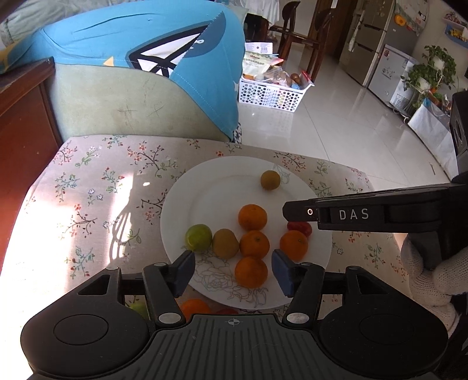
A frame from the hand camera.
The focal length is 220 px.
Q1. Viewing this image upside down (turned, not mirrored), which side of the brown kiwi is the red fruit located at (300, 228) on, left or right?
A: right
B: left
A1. B: left

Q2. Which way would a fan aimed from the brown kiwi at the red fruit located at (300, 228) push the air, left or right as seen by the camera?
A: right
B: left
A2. A: right

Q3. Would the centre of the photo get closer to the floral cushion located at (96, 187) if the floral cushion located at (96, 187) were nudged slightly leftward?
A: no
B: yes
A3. A: no

